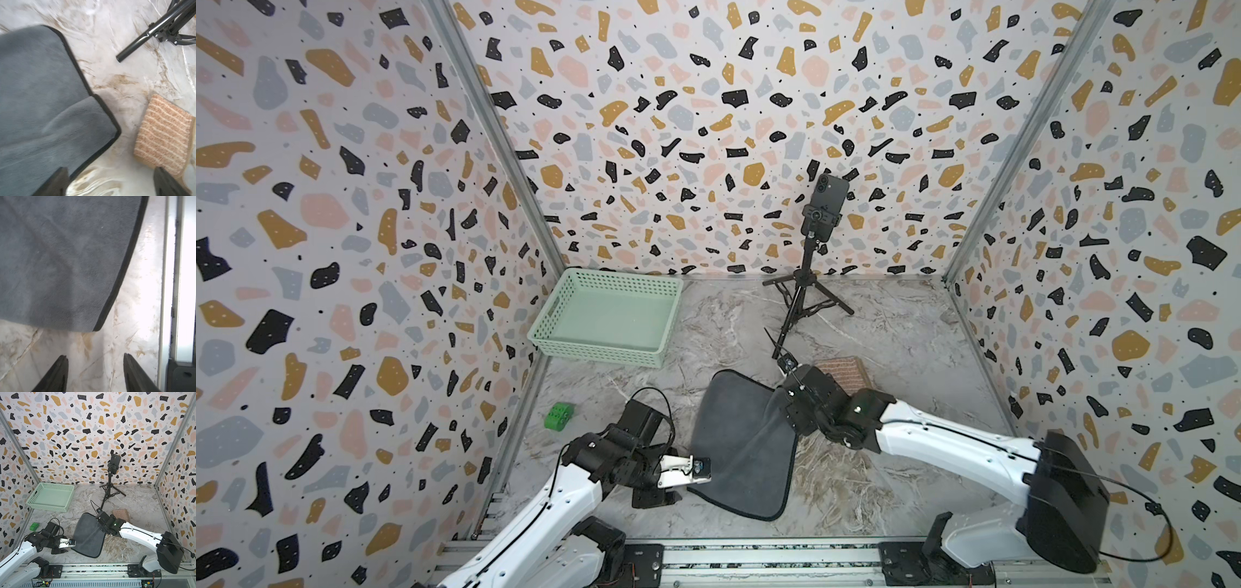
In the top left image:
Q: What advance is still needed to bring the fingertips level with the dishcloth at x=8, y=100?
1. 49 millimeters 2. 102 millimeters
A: 2.
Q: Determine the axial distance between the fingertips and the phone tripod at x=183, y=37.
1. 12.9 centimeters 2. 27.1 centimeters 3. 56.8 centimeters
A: 2.
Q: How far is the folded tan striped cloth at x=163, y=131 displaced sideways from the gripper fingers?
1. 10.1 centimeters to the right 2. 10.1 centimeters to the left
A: 1.
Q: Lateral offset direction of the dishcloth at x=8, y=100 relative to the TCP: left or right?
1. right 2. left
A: 2.
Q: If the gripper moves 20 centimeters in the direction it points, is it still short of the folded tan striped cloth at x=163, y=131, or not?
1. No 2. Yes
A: 1.
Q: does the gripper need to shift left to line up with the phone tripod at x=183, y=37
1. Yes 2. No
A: 2.
